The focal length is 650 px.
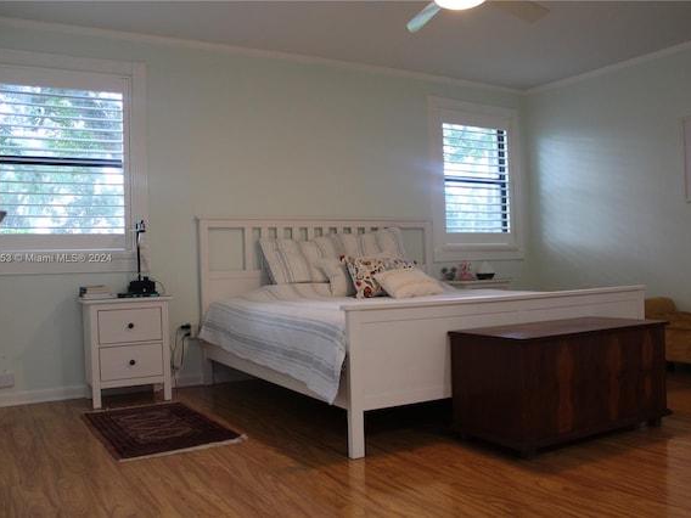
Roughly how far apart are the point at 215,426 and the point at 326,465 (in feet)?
2.89

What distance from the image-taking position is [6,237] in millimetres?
3967

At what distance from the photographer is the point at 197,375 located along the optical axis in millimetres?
4543

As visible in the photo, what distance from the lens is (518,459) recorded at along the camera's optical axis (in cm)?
263

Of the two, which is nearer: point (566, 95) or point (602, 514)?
point (602, 514)

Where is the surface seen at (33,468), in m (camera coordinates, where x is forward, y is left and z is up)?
(2.73, 1.31, -0.88)

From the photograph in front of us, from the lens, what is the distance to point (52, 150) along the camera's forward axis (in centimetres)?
410

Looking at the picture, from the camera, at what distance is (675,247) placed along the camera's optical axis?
490 centimetres

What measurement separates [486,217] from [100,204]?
331 centimetres

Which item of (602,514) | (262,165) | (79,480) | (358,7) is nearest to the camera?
(602,514)

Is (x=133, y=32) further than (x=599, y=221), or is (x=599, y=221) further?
(x=599, y=221)

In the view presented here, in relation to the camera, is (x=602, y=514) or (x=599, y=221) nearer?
(x=602, y=514)

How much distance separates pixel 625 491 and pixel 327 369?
122cm

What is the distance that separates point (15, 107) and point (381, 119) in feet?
8.75

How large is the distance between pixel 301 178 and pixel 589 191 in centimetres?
251

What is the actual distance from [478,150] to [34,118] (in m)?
3.60

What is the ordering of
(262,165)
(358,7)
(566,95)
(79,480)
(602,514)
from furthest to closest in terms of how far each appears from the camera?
(566,95)
(262,165)
(358,7)
(79,480)
(602,514)

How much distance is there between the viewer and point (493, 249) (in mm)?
5859

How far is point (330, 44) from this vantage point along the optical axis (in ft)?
15.3

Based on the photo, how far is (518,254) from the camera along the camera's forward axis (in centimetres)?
605

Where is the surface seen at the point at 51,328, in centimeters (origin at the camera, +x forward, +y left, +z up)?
(409, 185, -44)

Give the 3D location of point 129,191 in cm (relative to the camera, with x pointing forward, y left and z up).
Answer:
(430, 143, 45)

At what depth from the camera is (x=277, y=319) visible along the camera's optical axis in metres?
3.34
